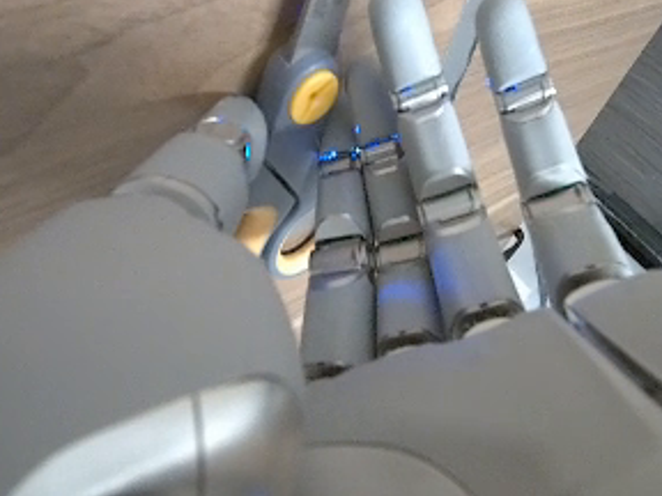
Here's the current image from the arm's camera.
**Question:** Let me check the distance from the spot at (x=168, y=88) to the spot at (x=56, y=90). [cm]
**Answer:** 2.5 cm

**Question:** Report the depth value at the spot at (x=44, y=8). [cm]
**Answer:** 9.2 cm

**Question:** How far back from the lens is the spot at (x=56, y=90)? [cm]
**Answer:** 10.4 cm

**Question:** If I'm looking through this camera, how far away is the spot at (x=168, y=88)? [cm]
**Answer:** 12.1 cm

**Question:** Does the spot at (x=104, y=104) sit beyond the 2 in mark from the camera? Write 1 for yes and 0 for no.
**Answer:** 1

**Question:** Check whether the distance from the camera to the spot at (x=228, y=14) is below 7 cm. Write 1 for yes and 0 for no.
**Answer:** 0

